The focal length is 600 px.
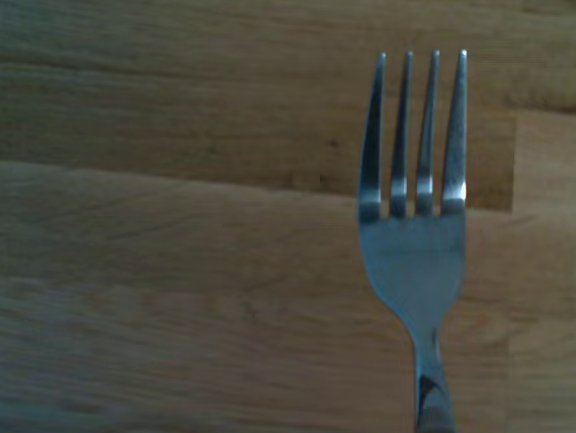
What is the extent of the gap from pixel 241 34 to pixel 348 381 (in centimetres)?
16.5

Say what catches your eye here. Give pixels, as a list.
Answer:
- fork (414, 256)

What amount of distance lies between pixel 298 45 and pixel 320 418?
168 millimetres

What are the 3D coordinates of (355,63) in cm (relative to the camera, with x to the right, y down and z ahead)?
(3.2, -7.2, 28.5)

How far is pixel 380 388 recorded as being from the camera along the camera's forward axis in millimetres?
258

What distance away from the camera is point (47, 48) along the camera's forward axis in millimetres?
286

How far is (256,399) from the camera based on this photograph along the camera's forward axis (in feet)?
0.843

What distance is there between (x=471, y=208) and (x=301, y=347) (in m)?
0.098

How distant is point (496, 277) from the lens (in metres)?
0.268

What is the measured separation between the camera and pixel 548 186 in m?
0.276

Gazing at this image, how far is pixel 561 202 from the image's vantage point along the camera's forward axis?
0.274 meters

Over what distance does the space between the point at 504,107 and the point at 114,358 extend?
0.207m

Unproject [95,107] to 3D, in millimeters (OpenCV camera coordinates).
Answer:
(-88, -50, 281)

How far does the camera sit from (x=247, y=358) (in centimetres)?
26.0

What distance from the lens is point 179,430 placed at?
254mm
